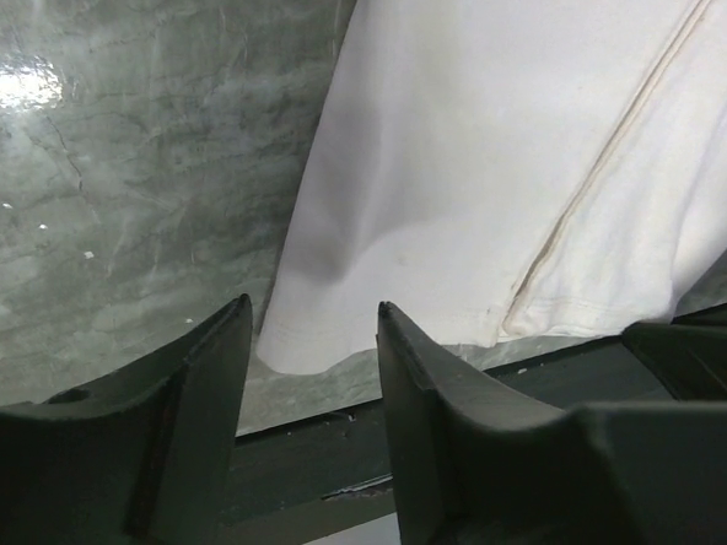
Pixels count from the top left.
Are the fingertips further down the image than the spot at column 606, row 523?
No.
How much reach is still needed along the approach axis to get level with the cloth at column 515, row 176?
Around 6.3 cm.
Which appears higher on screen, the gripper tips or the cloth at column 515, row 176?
The cloth at column 515, row 176.
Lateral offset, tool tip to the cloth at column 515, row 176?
Right: 7.7 cm.
